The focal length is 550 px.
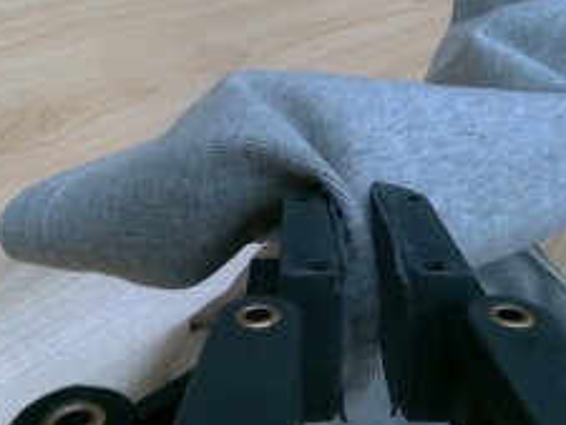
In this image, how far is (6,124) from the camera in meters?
0.258

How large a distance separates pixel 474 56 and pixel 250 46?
184 millimetres

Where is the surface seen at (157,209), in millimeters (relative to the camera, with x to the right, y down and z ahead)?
(-26, -1, 114)

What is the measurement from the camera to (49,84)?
279 millimetres

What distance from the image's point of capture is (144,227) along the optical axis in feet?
0.381

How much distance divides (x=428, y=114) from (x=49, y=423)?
0.095m

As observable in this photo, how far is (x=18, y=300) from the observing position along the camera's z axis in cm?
21.3

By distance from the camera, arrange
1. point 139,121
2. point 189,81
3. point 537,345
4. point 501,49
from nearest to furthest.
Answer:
point 537,345
point 501,49
point 139,121
point 189,81

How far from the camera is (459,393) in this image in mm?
72

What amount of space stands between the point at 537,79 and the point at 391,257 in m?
0.119

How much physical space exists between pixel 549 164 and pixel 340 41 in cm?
24.7

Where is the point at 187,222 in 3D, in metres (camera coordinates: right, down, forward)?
(-0.020, 0.002, 0.113)

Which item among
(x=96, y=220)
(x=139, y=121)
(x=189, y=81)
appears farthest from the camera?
(x=189, y=81)

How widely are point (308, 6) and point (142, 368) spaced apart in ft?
0.906

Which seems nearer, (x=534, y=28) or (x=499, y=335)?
(x=499, y=335)

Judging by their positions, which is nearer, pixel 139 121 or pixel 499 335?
pixel 499 335

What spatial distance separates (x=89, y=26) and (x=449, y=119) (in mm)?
254

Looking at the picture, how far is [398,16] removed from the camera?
40.5cm

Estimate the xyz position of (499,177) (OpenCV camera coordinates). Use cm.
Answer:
(5.1, -0.8, 12.8)

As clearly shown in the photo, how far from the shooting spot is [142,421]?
64 millimetres

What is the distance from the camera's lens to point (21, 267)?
0.221 metres

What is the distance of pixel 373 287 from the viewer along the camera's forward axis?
0.311 feet

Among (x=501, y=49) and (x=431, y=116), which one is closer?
(x=431, y=116)
